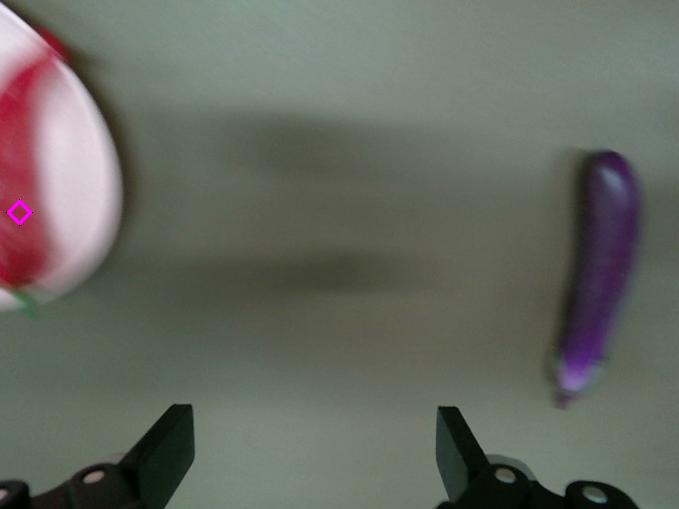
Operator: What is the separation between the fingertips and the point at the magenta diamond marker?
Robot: 23.8cm
